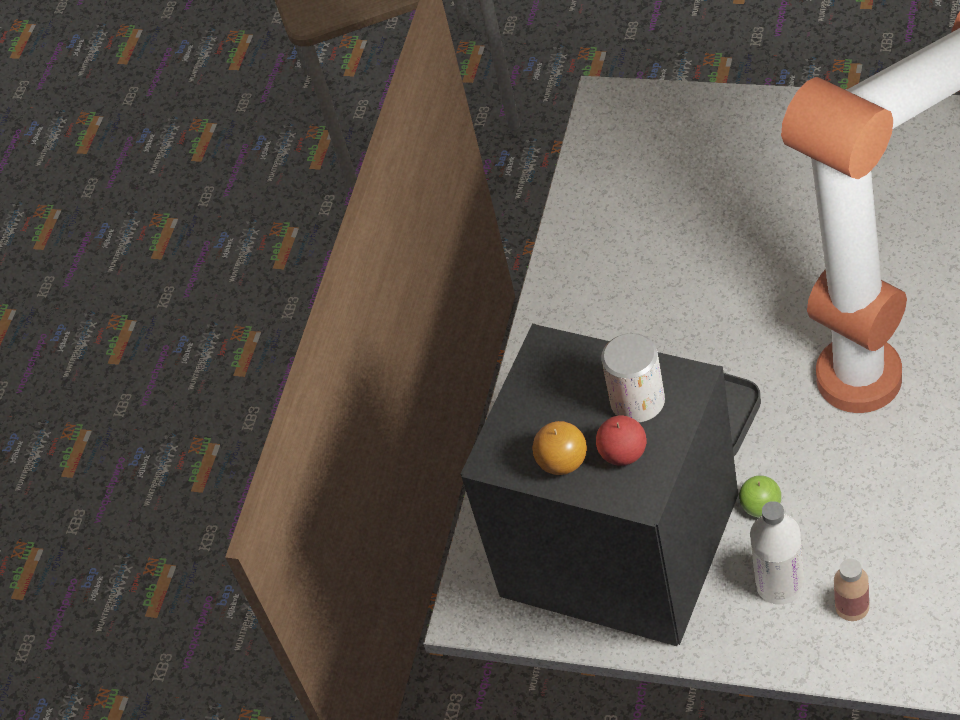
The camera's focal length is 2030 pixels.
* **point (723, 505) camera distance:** 2.94 metres.
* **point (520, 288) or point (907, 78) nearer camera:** Point (907, 78).
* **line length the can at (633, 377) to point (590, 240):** 0.75 metres.
